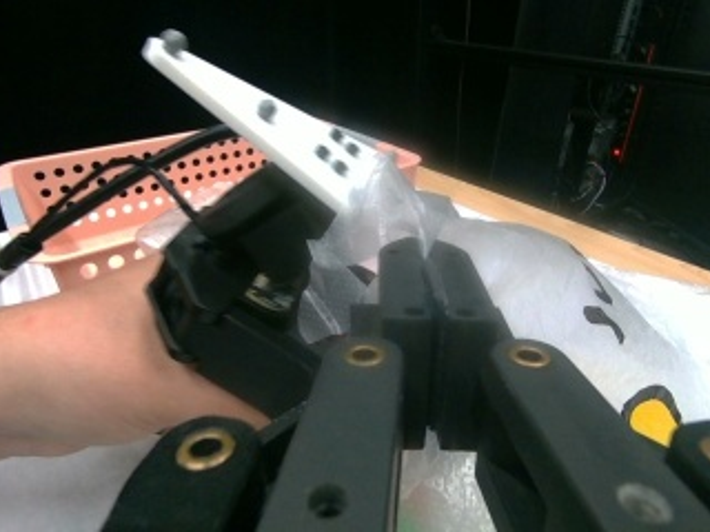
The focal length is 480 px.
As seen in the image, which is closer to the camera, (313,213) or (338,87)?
(313,213)

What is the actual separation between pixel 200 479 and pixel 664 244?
78.08 inches

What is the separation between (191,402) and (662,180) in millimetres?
1938

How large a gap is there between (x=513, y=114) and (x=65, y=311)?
1456 mm

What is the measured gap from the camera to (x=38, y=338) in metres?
0.177

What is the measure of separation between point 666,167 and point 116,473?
192.4cm

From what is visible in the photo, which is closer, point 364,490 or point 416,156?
point 364,490

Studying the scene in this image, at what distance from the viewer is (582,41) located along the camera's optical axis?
145.5 centimetres

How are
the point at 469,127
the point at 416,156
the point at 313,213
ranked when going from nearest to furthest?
the point at 313,213 → the point at 416,156 → the point at 469,127

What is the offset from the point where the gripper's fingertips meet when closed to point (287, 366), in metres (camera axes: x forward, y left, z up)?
(0.042, 0.036, -0.025)

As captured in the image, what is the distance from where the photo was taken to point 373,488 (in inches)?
1.96

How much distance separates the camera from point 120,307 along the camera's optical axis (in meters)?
0.179

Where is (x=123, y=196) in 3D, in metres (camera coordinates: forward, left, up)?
(0.485, 0.227, 0.069)

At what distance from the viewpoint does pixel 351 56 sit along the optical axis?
61.02 inches

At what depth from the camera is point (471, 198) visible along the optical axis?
0.580 metres

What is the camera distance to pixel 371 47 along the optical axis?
4.935ft

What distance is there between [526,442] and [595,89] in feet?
6.826

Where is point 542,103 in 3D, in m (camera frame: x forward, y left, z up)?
(1.498, -0.597, 0.519)

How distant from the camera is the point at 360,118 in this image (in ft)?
5.369

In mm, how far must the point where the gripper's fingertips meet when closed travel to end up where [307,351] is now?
61

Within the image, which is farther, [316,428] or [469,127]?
[469,127]

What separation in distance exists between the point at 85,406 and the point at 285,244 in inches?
3.68

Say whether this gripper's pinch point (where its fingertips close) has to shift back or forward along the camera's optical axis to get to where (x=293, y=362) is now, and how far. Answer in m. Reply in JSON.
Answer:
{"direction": "forward", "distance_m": 0.041}

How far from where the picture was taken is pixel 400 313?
8.1 centimetres

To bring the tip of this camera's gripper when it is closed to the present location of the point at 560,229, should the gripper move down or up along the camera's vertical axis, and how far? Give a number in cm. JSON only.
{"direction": "up", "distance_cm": 4.6}

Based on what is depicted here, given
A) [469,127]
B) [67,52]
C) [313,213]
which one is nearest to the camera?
[313,213]

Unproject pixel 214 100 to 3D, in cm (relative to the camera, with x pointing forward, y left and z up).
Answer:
(13.9, 4.0, 4.7)
